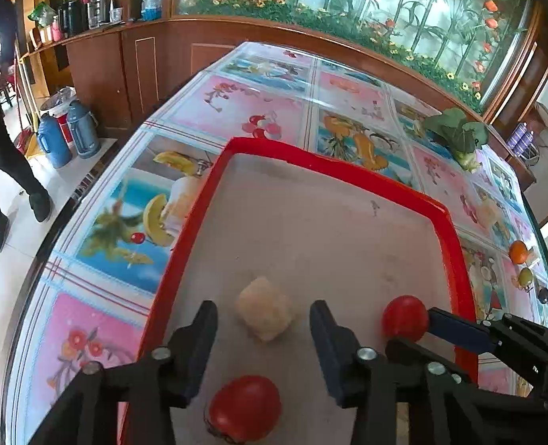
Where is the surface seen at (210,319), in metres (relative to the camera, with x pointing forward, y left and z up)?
(0.097, 0.027, -0.042)

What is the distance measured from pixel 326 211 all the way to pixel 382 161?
12.4cm

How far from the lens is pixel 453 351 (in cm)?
13.4

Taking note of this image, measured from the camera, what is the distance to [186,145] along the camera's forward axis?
0.190 m

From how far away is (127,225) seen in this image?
137 millimetres

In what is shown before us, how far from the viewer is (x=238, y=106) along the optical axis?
246 mm

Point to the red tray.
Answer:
(322,155)

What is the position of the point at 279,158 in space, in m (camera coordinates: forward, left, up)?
(0.179, -0.005, 0.048)

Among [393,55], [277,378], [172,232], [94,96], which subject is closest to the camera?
[277,378]

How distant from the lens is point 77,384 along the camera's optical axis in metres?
0.046

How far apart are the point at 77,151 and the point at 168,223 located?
1563 millimetres

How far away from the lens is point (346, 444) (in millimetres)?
90

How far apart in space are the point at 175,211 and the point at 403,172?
240 mm

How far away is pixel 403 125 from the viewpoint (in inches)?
13.28

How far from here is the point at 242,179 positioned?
0.595 feet

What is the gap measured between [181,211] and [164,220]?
0.013m

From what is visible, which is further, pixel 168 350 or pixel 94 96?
pixel 94 96

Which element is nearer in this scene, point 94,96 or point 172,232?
point 172,232
